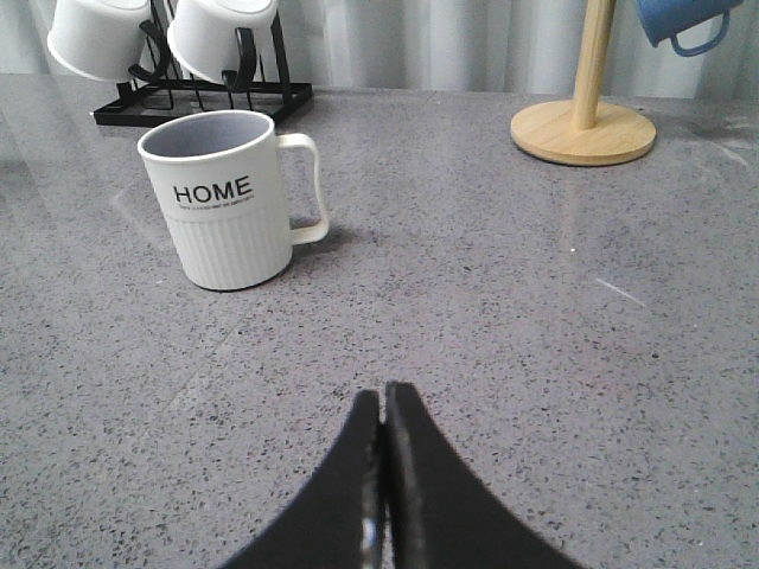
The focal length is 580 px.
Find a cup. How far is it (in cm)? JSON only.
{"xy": [211, 162], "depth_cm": 31.9}
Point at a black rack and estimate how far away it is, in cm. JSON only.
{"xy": [170, 97], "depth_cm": 69.5}
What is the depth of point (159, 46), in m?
0.600
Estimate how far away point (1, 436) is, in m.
0.284
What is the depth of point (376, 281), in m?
0.372
